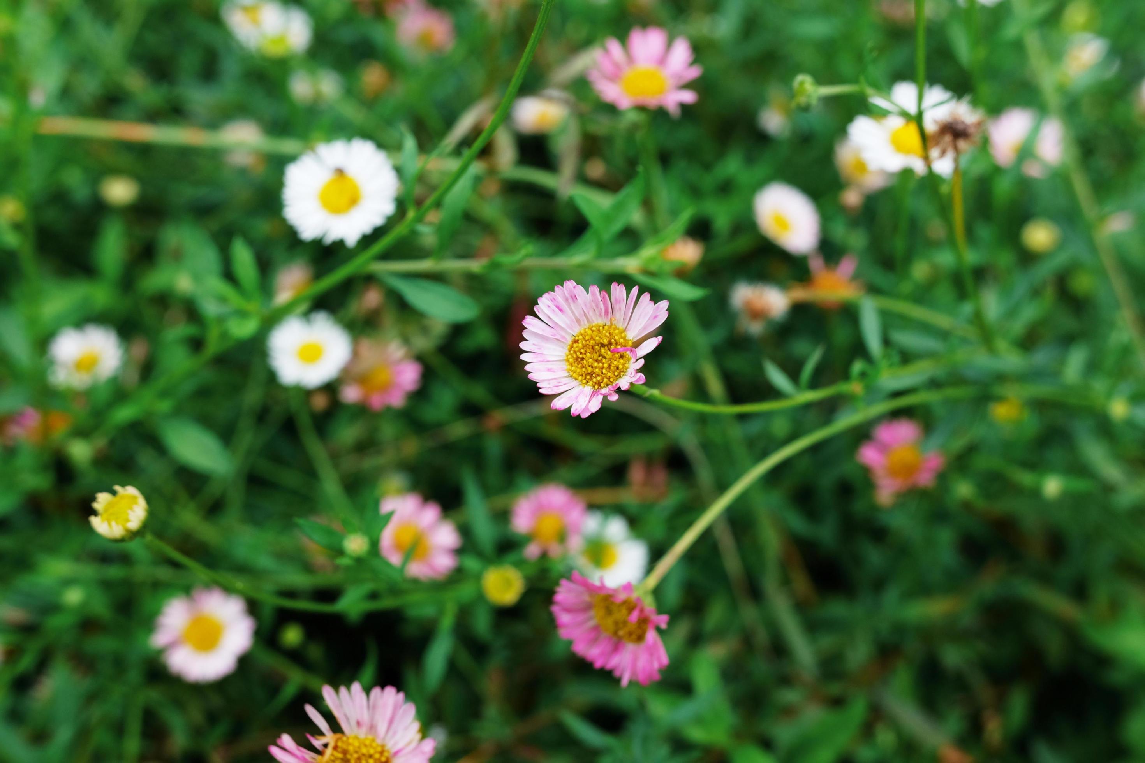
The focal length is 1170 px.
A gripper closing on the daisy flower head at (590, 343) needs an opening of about 2.0 cm.
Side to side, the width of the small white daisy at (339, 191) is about 2.0 cm.
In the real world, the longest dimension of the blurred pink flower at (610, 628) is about 1.9 cm.
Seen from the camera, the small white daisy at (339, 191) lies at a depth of 19.3 cm.
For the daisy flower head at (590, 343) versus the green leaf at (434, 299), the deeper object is the green leaf.
